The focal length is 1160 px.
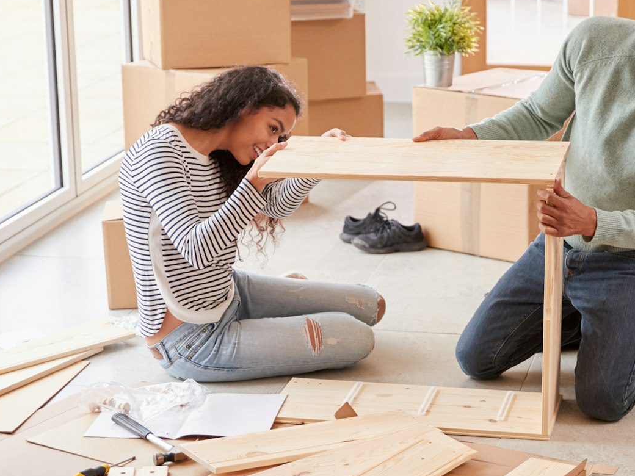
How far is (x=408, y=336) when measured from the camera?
331 cm

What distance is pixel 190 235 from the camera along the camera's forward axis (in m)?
2.70

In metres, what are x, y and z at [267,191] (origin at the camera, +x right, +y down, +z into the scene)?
(-0.13, -0.12, 2.99)

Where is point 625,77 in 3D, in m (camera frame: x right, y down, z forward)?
(0.73, -0.38, 2.70)

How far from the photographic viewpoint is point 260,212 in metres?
2.81

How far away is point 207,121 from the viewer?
2805 mm

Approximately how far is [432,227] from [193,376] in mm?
1423

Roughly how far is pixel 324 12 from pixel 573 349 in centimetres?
237

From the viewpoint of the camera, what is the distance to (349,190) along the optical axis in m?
4.98

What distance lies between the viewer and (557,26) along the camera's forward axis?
662cm

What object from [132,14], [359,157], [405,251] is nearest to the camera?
[359,157]

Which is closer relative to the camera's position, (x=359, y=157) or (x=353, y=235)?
(x=359, y=157)

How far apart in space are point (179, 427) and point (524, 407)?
0.82m

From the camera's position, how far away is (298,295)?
322 cm

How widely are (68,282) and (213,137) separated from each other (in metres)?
1.26

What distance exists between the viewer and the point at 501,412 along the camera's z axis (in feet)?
8.87

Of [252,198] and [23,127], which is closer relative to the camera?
[252,198]

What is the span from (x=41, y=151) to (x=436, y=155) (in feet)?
7.95

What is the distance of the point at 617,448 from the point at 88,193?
9.53 ft

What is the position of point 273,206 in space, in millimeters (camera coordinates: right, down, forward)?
(-110, -80, 2979)

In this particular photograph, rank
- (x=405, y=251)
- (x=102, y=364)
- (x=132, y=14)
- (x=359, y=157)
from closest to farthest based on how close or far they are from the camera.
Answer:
(x=359, y=157) → (x=102, y=364) → (x=405, y=251) → (x=132, y=14)

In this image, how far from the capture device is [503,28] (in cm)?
670

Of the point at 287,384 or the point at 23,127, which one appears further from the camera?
the point at 23,127
